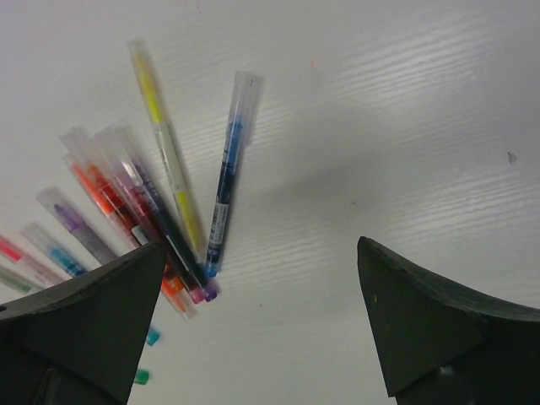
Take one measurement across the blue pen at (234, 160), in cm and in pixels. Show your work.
Real size ≈ 14.0 cm
Edges: (216, 274), (248, 74)
Apparent size = sqrt((248 - 216)^2 + (274 - 74)^2) = 203 px
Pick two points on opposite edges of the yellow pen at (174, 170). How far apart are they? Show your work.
Real size ≈ 15.4 cm
Edges: (134, 40), (201, 258)
Apparent size = sqrt((201 - 134)^2 + (258 - 40)^2) = 228 px
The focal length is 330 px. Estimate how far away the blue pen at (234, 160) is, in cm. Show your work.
Distance from the camera = focal length * real size / apparent size = 330 * 14.0 / 203 = 22.8 cm
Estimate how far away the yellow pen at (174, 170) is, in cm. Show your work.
Distance from the camera = focal length * real size / apparent size = 330 * 15.4 / 228 = 22.3 cm
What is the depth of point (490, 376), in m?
0.063
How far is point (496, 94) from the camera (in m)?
0.181
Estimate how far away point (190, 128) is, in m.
0.222
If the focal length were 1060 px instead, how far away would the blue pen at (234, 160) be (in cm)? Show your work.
Distance from the camera = focal length * real size / apparent size = 1060 * 14.0 / 203 = 73.1 cm
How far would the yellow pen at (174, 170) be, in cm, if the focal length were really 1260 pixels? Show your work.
Distance from the camera = focal length * real size / apparent size = 1260 * 15.4 / 228 = 85.1 cm
